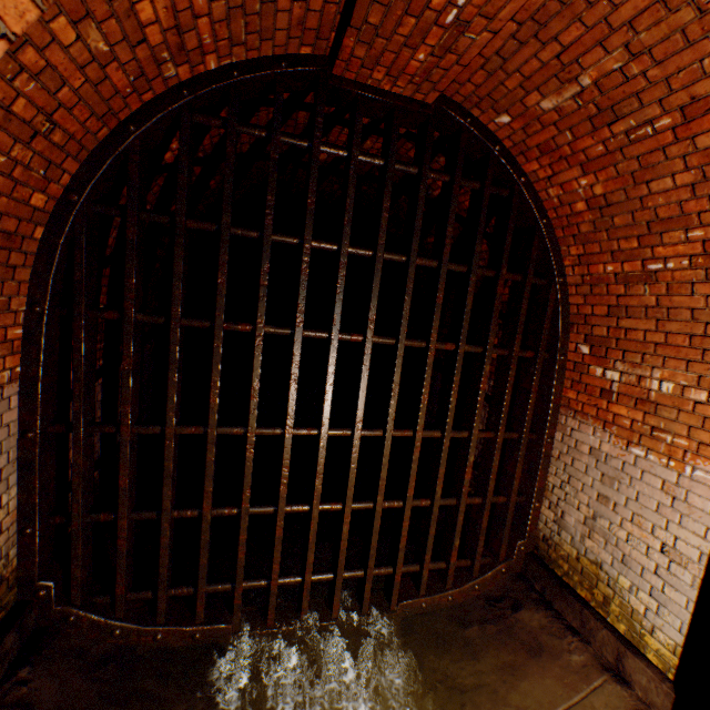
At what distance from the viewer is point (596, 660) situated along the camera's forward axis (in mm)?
2918

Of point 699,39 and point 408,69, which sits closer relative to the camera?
point 699,39

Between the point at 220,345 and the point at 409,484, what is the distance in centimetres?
213

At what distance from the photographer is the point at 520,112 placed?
104 inches

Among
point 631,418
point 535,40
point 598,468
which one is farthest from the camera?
point 598,468

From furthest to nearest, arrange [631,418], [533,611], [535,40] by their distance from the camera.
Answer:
[533,611], [631,418], [535,40]

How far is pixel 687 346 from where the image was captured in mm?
2553

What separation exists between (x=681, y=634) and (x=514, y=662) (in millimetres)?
1293

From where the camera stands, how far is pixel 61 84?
68.1 inches

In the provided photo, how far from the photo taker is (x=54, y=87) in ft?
5.61

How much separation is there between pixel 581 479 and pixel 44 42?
4.67 metres

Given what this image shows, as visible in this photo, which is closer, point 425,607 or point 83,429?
point 83,429

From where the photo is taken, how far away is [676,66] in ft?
6.08

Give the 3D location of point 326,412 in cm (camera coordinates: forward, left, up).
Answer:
(303, 24, -49)

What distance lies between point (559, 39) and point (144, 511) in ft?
14.0

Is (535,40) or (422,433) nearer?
(535,40)

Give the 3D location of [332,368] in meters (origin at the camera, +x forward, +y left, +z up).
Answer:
(2.98, 0.19, -0.12)

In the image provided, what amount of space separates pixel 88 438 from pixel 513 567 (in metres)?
4.24

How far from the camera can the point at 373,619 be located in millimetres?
3461

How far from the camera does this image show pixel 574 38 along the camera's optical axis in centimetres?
200

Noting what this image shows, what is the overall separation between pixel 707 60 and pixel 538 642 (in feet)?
14.1

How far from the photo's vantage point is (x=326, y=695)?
2.86 m

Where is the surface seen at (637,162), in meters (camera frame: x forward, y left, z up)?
(2.36, -1.87, 1.28)
